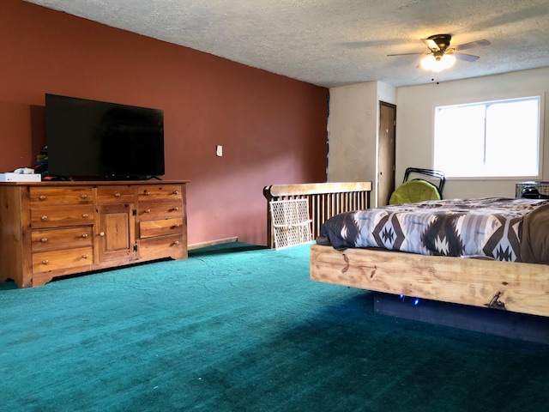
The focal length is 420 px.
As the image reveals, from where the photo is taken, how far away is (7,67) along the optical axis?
11.7ft

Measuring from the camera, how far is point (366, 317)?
2.54 meters

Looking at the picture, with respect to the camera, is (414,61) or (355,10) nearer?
(355,10)

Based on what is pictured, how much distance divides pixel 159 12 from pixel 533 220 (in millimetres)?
3464

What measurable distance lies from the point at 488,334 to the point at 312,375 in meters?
1.08

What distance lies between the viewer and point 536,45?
4883mm

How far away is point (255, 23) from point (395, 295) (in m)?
2.93

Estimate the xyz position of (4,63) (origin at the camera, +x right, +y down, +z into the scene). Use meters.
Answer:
(-2.26, -1.20, 3.56)

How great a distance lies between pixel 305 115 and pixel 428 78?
1.95 meters

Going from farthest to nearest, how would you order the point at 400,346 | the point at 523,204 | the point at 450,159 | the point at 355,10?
the point at 450,159
the point at 355,10
the point at 523,204
the point at 400,346

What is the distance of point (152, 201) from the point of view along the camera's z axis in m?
4.14

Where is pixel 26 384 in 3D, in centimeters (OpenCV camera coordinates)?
(-102, 73, 174)

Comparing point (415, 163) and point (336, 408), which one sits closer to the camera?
point (336, 408)

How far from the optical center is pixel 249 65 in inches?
228

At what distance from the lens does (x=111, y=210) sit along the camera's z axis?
150 inches

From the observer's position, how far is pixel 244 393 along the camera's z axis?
65.3 inches

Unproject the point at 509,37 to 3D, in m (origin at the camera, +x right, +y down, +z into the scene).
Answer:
(2.53, -1.81, 4.56)

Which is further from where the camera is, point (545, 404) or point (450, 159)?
point (450, 159)

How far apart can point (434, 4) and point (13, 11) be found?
3610 mm

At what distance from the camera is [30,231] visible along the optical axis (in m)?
3.26

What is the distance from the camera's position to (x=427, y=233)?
2246mm

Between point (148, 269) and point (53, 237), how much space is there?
2.90ft

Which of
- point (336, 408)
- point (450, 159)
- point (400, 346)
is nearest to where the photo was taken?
point (336, 408)
